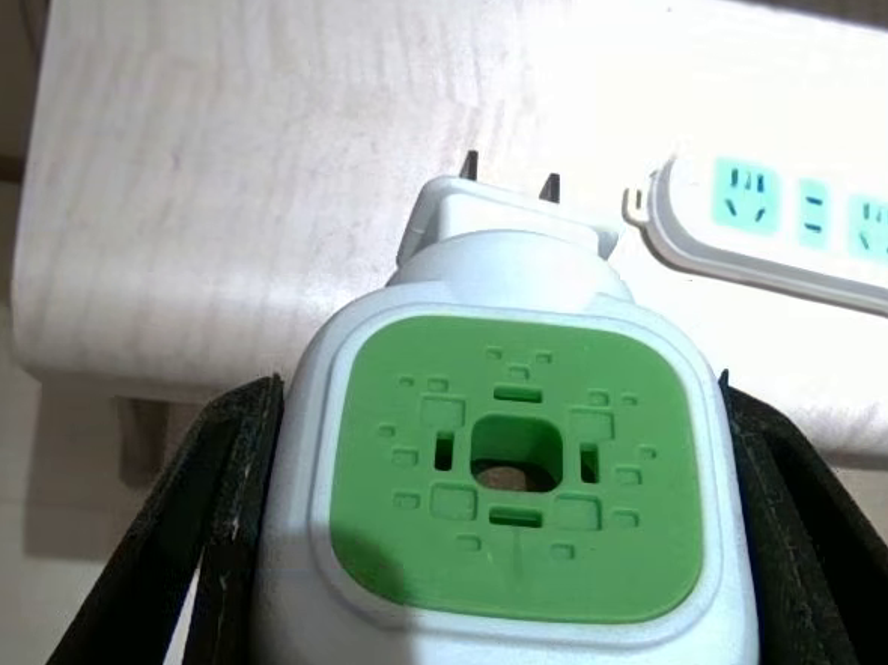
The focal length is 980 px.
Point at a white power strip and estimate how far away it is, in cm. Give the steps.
Position in the image: (861, 242)
Opposite edges: (807, 295), (836, 169)
Apparent size = √((836 − 807)² + (295 − 169)²) = 129 px
Real size ≈ 5.7 cm
Distance = focal length × real size / apparent size = 980 × 5.7 / 129 = 43.3 cm
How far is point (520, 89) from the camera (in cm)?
44.5
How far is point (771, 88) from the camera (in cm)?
47.3
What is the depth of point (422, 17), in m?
0.443
